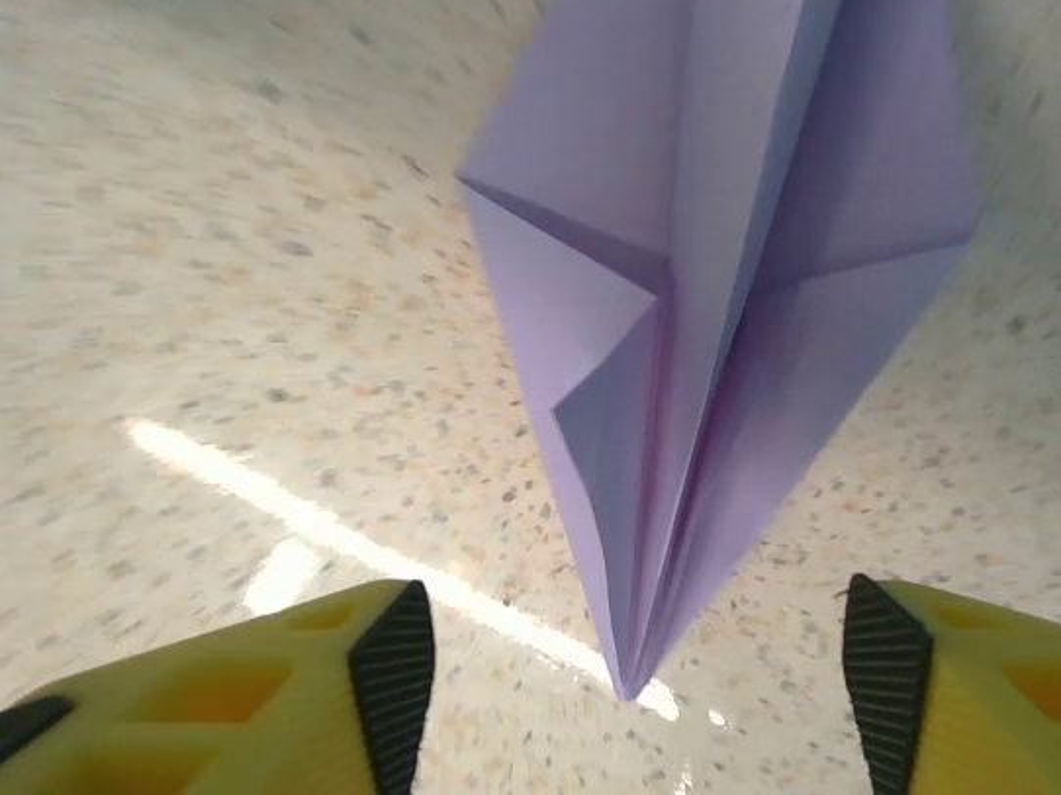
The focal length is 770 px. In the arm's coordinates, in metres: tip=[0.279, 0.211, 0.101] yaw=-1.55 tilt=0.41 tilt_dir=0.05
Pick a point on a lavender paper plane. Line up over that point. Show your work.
Lavender paper plane: at (811, 187)
Where the gripper would land: (644, 456)
Offset right in the picture ≈ 0.038 m
Offset up in the picture ≈ 0.063 m
Picture right, in the arm's axes = (cos(yaw), sin(yaw)) = (cos(-1.55), sin(-1.55)) = (0.021, -1.000)
Picture up, in the arm's axes = (-sin(yaw), cos(yaw)) = (1.000, 0.021)
Move = offset right × picture right + offset up × picture up = 0.038 × (0.021, -1.000) + 0.063 × (1.000, 0.021) = (0.064, -0.037) m
New position = tip + move = (0.279, 0.211) + (0.064, -0.037) = (0.343, 0.174) m
Length of the move = √(0.064² + (-0.037)²) = 0.074 m
Lined up before the move (within 0.02 m)? 0.074 ≥ 0.02, so no
